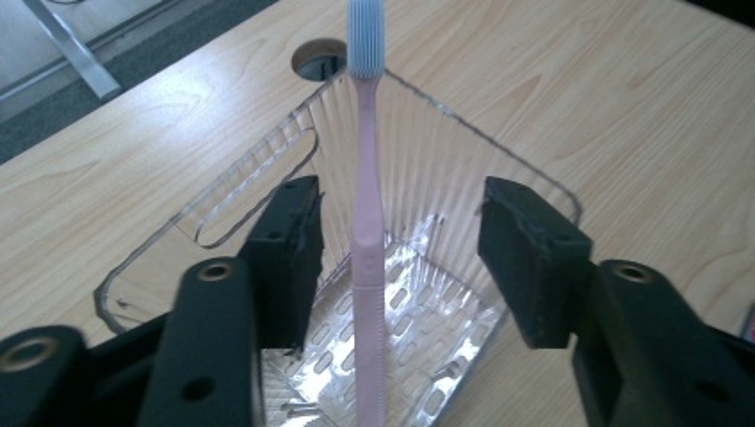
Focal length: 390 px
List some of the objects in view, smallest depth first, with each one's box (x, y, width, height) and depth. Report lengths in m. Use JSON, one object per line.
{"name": "pink toothbrush", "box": [347, 0, 38, 427], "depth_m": 0.121}
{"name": "clear plastic basket", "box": [96, 71, 484, 354], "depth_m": 0.207}

